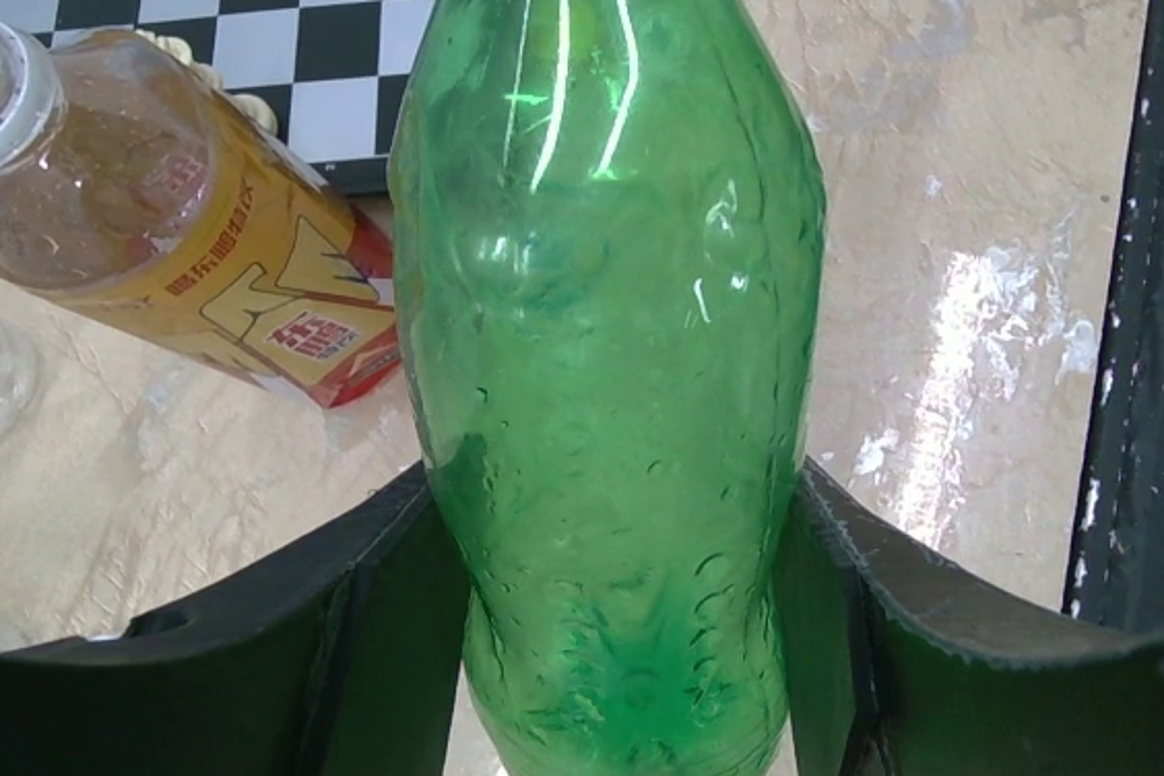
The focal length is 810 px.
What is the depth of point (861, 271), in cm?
30.7
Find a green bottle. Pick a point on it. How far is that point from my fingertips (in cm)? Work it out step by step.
Where the fingertips would meet: at (622, 459), depth ≈ 14.8 cm
Green bottle: at (609, 186), depth ≈ 8.3 cm
Forward = object depth - fingertip depth = 8.3 - 14.8 = -6.5 cm
Right of the fingertips ≈ 0.2 cm
Down from the fingertips ≈ -3.9 cm
Total distance = sqrt(forward^2 + right^2 + down^2) = sqrt((-6.5)^2 + 0.2^2 + (-3.9)^2) = 7.6 cm
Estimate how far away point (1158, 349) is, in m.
0.288
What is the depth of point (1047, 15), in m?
0.330
